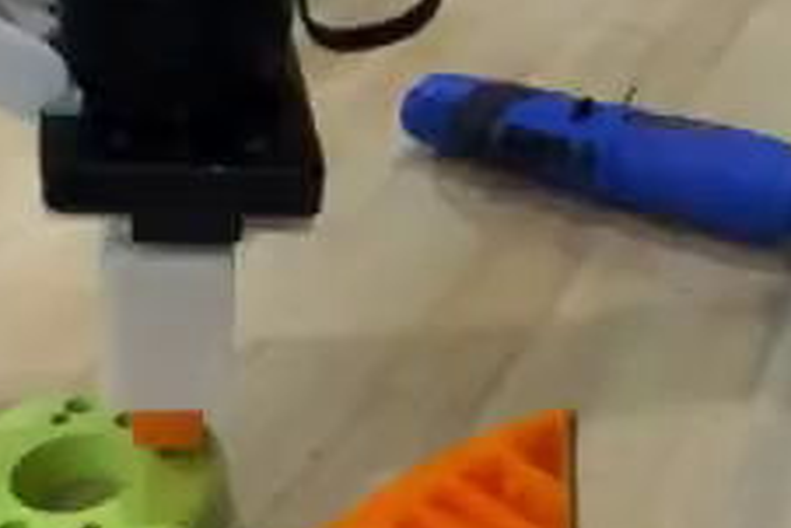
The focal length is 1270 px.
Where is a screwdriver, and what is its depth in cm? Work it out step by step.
Location: (694, 173)
Endpoints: (630, 208), (654, 113)
Apparent size = √((654 − 630)² + (208 − 113)²) = 98 px
Actual size ≈ 4.3 cm
Depth = focal length × actual size / apparent size = 1270 × 4.3 / 98 = 55.7 cm
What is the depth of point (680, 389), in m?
0.480
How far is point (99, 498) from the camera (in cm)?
41.2
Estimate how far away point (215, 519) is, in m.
0.396
